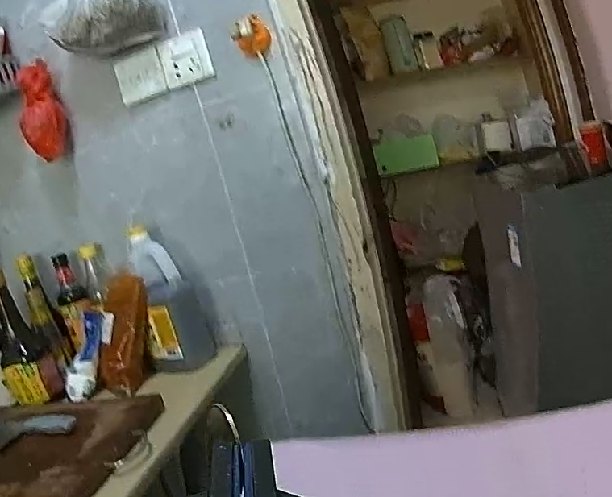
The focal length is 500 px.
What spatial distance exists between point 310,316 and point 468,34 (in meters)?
1.596

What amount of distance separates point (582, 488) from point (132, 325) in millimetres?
674

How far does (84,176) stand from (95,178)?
26 millimetres

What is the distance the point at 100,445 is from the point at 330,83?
633 mm

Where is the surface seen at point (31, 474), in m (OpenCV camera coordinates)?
(-0.329, 0.268, 0.486)

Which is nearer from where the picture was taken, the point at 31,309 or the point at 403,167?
the point at 31,309

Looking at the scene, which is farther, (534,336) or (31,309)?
(534,336)

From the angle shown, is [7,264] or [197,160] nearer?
[197,160]

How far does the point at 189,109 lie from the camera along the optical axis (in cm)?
78.9

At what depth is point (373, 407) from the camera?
2.812 feet

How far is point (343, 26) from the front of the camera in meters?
1.885

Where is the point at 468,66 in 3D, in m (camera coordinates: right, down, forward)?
(0.699, -0.779, 1.921)

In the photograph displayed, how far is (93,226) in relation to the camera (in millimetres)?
870

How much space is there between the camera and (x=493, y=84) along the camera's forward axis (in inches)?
76.09

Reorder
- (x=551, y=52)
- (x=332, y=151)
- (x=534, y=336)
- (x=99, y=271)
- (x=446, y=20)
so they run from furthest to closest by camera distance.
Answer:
1. (x=446, y=20)
2. (x=551, y=52)
3. (x=534, y=336)
4. (x=99, y=271)
5. (x=332, y=151)

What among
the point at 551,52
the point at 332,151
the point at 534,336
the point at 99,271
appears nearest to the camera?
the point at 332,151

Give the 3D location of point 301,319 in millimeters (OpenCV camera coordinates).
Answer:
(-6, 120, 841)

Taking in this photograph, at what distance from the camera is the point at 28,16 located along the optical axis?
0.793 m

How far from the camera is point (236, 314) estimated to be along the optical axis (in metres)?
0.856

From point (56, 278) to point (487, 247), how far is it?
47.85 inches

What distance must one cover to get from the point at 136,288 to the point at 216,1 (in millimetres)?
497

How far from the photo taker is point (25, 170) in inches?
34.32

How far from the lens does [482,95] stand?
6.404 ft
